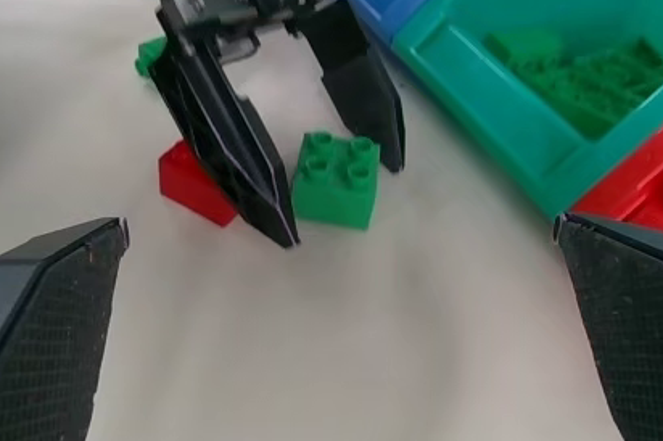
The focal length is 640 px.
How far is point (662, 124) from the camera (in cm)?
20.7
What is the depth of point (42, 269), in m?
0.074
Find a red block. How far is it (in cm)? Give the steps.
Position in the image: (195, 185)
Endpoints: (163, 154), (214, 222)
Span in the image = √((214 - 163)² + (222 - 154)²) = 85 px
True span ≈ 3.1 cm
Depth = focal length × true span / span in the image = 640 × 3.1 / 85 = 23.3 cm
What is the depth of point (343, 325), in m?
0.211
